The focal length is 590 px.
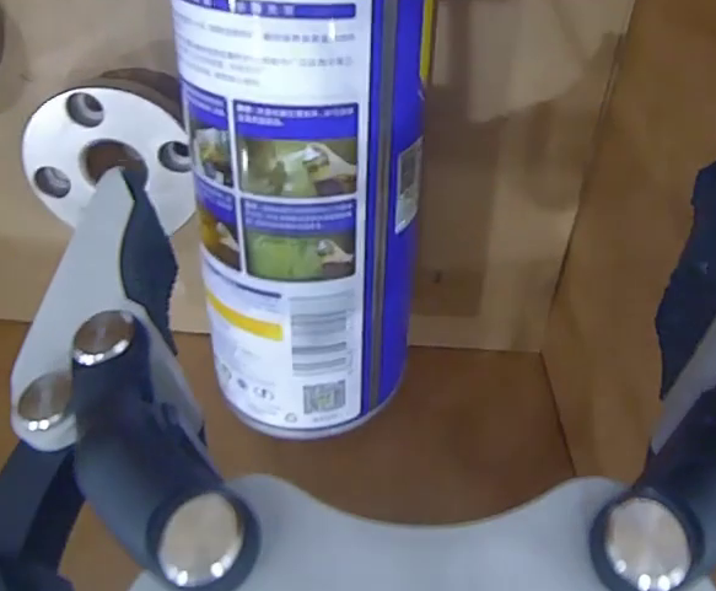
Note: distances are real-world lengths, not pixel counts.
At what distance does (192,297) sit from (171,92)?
9.1 centimetres

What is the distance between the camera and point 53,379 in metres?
0.092

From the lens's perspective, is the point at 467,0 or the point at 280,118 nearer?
the point at 280,118

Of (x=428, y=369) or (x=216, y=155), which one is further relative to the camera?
(x=428, y=369)

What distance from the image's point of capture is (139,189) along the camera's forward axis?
4.50 inches

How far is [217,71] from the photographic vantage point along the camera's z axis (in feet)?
0.411

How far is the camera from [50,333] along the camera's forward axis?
9.7 centimetres

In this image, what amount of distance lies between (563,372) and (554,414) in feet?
0.061

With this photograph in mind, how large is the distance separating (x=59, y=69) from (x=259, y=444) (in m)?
0.148

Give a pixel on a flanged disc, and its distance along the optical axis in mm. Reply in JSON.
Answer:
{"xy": [54, 144], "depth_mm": 183}

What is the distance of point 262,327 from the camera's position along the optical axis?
16.8cm

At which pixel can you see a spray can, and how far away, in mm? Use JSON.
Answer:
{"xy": [300, 105], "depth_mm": 125}

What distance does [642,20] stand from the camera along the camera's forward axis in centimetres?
15.4

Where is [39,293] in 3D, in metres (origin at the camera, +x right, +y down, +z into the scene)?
(-0.126, -0.002, 0.256)

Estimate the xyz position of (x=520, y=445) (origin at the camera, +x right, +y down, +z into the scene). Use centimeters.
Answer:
(6.0, 5.6, 23.2)

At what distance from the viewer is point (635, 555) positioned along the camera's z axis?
2.28 inches

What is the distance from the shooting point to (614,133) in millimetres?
177

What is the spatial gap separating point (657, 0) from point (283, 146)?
11.5 cm

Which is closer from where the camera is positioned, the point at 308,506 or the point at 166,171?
the point at 308,506
